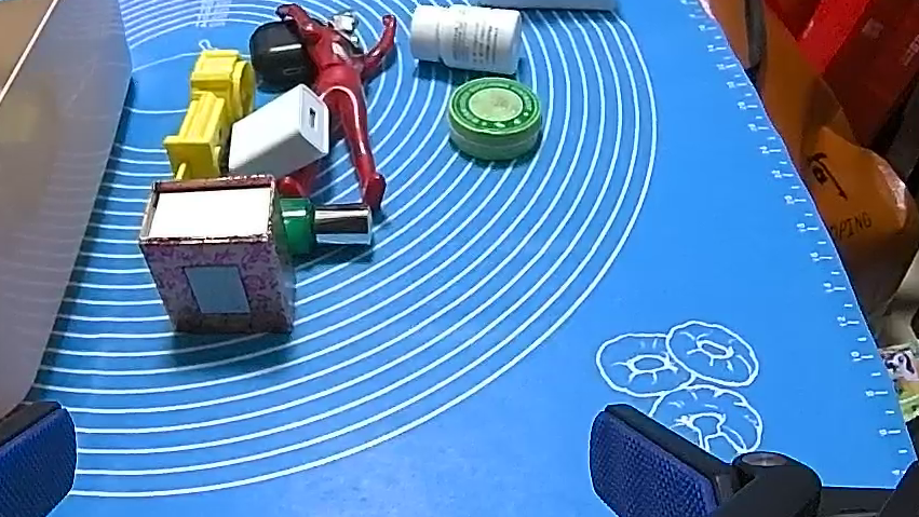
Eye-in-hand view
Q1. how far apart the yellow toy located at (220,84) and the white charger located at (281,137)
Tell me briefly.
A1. They're about 5.7cm apart.

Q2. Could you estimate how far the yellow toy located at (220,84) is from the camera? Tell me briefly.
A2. About 41.8cm.

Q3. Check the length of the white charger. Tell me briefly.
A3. 5.6cm, roughly.

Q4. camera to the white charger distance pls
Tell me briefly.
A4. That's 38.6cm.

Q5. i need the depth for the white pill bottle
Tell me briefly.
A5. Close to 44.2cm.

